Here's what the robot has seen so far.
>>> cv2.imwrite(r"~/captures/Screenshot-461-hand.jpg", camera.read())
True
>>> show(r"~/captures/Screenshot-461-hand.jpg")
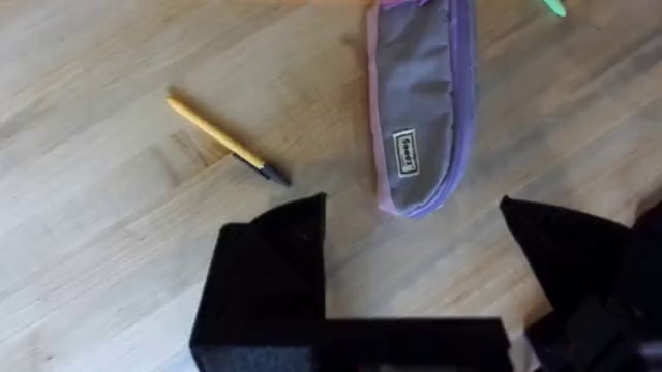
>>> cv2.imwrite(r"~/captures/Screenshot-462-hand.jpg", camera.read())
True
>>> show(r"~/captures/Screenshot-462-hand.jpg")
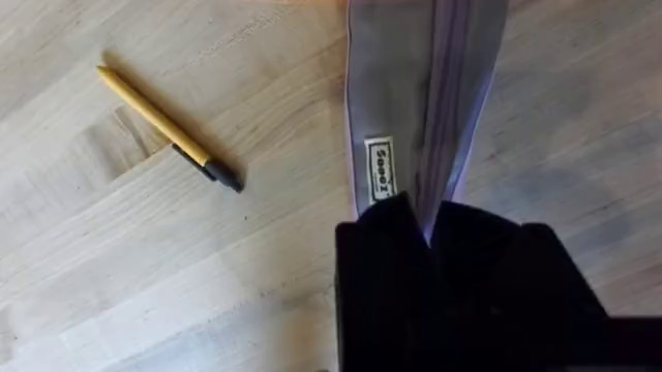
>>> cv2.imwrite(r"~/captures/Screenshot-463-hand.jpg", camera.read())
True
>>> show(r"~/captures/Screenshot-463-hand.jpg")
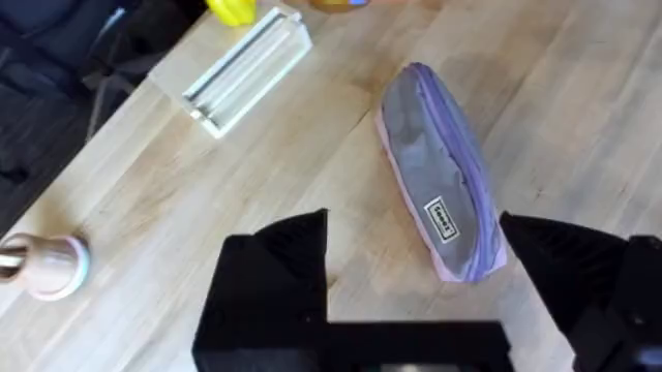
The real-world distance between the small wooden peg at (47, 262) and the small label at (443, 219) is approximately 0.43 metres.
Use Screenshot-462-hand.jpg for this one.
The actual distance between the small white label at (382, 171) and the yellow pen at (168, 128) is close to 0.18 metres.
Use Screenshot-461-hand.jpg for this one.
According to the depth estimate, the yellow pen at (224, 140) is 0.37 metres from the camera.
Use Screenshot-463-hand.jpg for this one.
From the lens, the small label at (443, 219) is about 0.36 metres away.
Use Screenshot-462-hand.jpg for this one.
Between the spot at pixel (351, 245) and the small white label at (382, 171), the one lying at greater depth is the small white label at (382, 171).
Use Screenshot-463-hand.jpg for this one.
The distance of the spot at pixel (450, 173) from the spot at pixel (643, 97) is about 0.23 metres.
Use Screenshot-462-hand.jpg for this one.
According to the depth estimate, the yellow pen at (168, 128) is 0.29 metres from the camera.
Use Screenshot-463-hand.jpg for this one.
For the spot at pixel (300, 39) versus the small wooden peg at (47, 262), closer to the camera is the small wooden peg at (47, 262).
